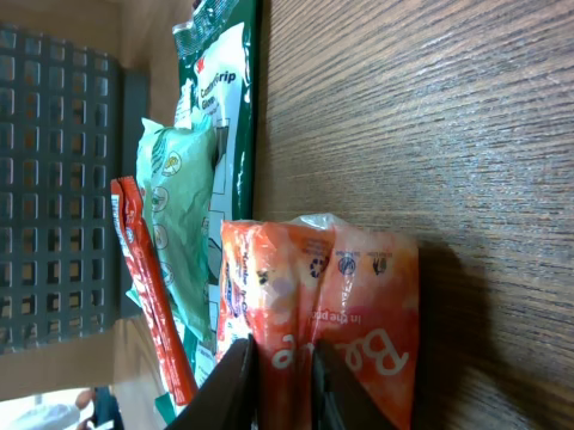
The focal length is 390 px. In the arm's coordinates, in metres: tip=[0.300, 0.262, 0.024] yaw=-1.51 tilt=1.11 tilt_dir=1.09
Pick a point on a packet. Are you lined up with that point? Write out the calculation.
Packet: at (319, 276)
Where the gripper would land if lowered straight down: (396, 337)
Offset right in the picture ≈ 0.009 m, ignoring height (the point only appears left of the landing spot because of the viewpoint)
Offset up in the picture ≈ 0.019 m
Picture right, in the arm's axes = (cos(yaw), sin(yaw)) = (cos(-1.51), sin(-1.51)) = (0.061, -0.998)
Picture up, in the arm's axes = (-sin(yaw), cos(yaw)) = (0.998, 0.061)
Move = offset right * picture right + offset up * picture up = 0.009 * (0.061, -0.998) + 0.019 * (0.998, 0.061) = (0.020, -0.008) m
New position = tip + move = (0.300, 0.262) + (0.020, -0.008) = (0.320, 0.254) m
Distance to move = sqrt(0.020^2 + (-0.008)^2) = 0.022 m
Lined up (within 0.02 m)? 0.022 >= 0.02, so no
